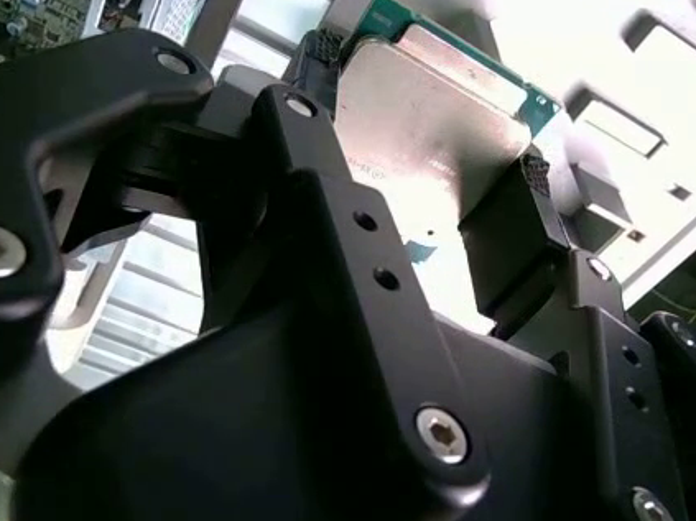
the cpu at x=430, y=125 depth value: 14.4 centimeters
pixel x=101, y=46 depth value: 10.1 centimeters
pixel x=433, y=48 depth value: 13.8 centimeters
pixel x=99, y=64 depth value: 9.7 centimeters
pixel x=5, y=240 depth value: 6.6 centimeters
